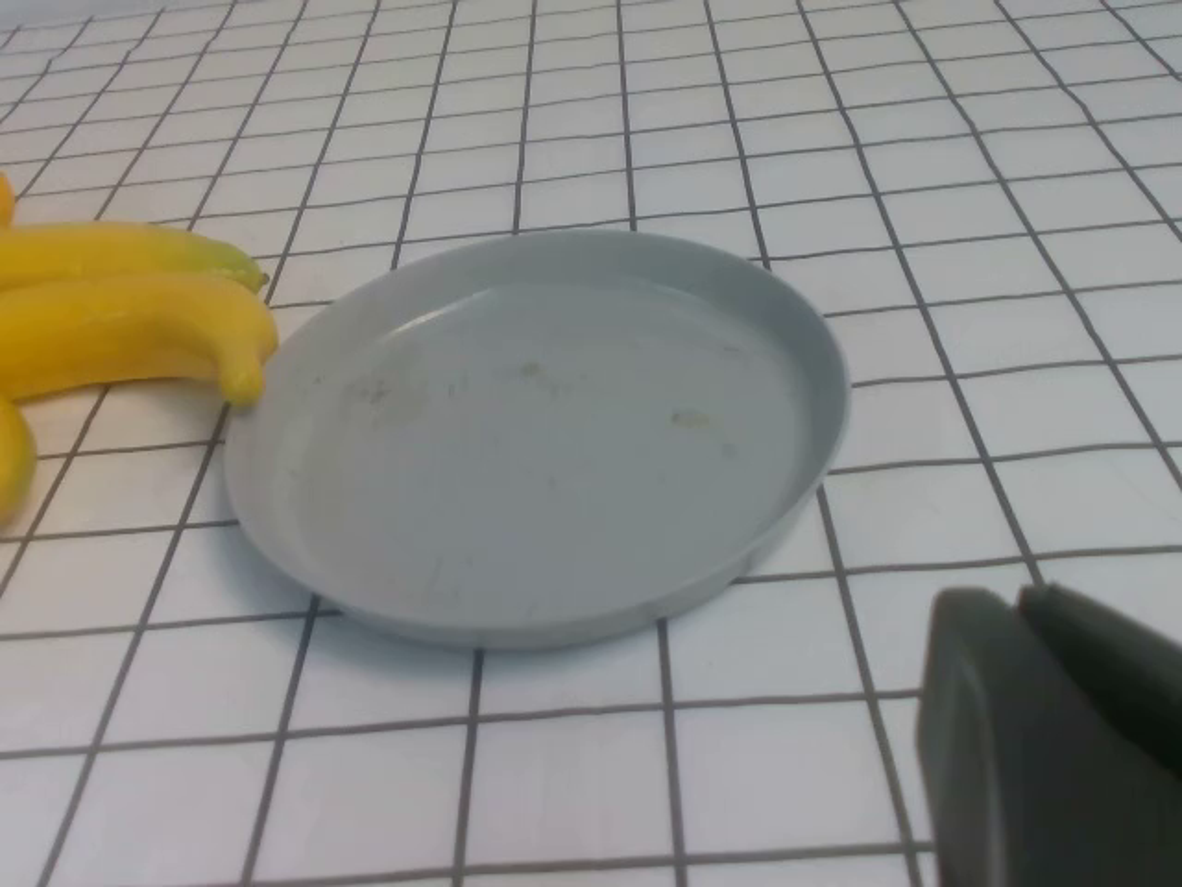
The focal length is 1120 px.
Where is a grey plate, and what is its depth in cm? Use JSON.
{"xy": [538, 435], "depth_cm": 35.9}
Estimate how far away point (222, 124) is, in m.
0.588
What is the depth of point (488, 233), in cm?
46.6
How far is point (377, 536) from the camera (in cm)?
33.2
